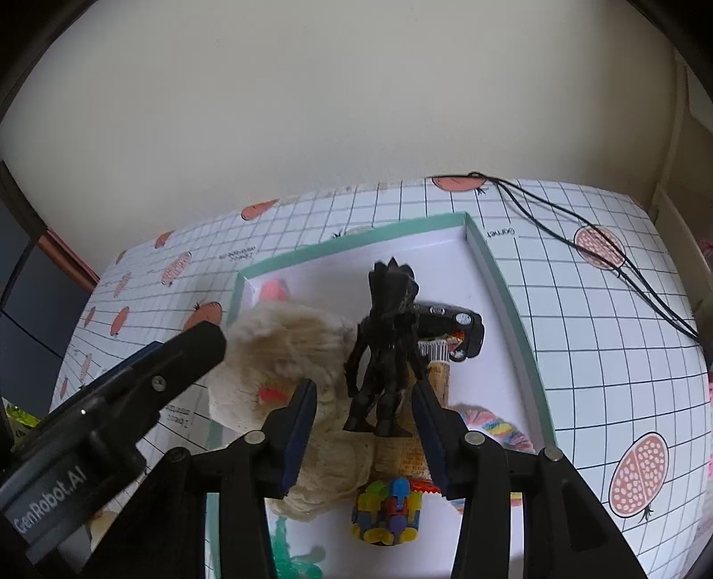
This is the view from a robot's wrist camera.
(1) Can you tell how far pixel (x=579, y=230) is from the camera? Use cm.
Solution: 20.9 centimeters
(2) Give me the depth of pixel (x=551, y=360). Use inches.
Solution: 6.5 inches
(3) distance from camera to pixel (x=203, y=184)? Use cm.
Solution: 42.2 centimeters
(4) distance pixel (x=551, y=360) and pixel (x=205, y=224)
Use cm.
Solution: 53.6 centimeters
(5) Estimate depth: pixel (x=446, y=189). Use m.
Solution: 0.286 meters
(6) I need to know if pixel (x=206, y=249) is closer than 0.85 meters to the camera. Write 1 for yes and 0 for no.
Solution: 1
